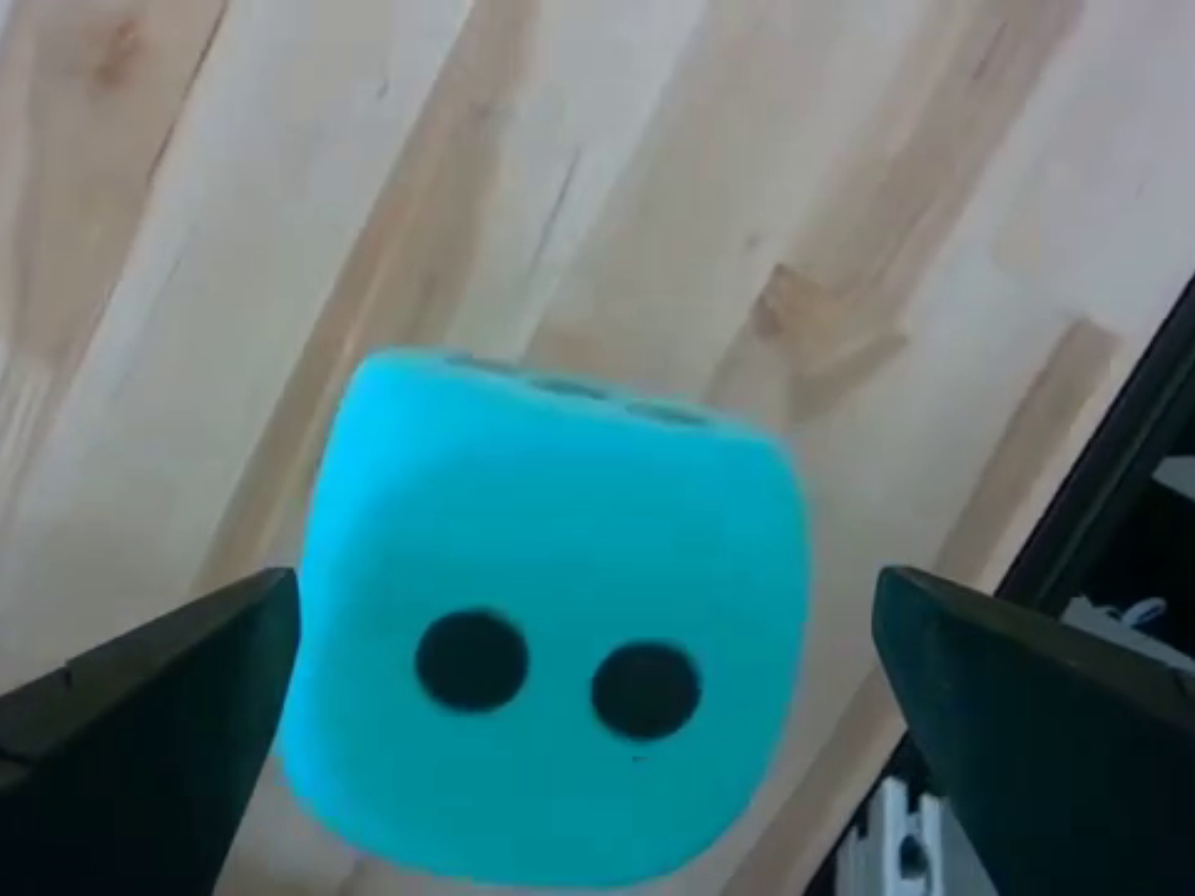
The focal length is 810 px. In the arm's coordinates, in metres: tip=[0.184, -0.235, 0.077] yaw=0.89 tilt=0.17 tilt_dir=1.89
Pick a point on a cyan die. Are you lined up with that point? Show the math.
Cyan die: at (551, 660)
Where the gripper would land: (594, 595)
Gap right in the image ≈ -0.007 m
Gap up in the image ≈ -0.008 m
Image right, in the arm's axes = (cos(yaw), sin(yaw)) = (cos(0.89), sin(0.89)) = (0.629, 0.777)
Image up, in the arm's axes = (-sin(yaw), cos(yaw)) = (-0.777, 0.629)
Move = gap right * image right + gap up * image up = -0.007 * (0.629, 0.777) + (-0.008) * (-0.777, 0.629) = (0.002, -0.010) m
Goal = tip + move = (0.184, -0.235) + (0.002, -0.010) = (0.186, -0.245) m
Distance to move = sqrt(0.002^2 + (-0.010)^2) = 0.010 m
Lined up (within 0.02 m)? 0.010 < 0.02, so yes
